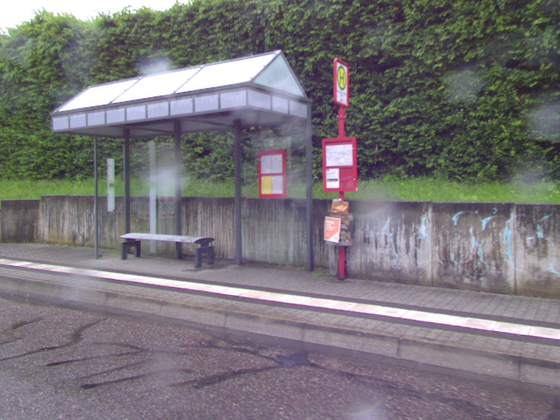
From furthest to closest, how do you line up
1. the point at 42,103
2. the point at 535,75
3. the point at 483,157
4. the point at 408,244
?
the point at 42,103 > the point at 483,157 > the point at 535,75 > the point at 408,244

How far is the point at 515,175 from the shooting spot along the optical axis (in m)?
7.98

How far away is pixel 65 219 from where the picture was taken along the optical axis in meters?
11.3

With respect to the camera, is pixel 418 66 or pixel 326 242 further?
pixel 418 66

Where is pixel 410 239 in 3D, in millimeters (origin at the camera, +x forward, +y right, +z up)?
(6592, 1730, -380)

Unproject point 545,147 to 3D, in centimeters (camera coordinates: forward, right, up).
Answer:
(768, 416, 95)

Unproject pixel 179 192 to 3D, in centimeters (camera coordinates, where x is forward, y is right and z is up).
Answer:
(1067, -214, 36)

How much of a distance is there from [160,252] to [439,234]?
5.47 m

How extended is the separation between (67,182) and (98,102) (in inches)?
251

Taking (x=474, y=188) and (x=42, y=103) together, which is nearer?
(x=474, y=188)

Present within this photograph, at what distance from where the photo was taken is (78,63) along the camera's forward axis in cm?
1262

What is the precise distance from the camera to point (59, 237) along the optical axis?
11.5 m

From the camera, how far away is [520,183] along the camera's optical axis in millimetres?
7640

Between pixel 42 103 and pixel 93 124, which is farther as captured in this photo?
pixel 42 103

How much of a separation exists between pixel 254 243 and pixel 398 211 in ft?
9.26

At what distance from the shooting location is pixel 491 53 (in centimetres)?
781

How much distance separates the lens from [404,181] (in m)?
8.71

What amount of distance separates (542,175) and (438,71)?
7.66 feet

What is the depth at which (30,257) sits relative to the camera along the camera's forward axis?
9.90m

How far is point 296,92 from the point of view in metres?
7.23

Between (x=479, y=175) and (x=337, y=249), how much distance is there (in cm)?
293

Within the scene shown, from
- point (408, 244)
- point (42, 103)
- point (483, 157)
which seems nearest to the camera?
point (408, 244)

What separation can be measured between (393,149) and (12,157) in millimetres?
11368
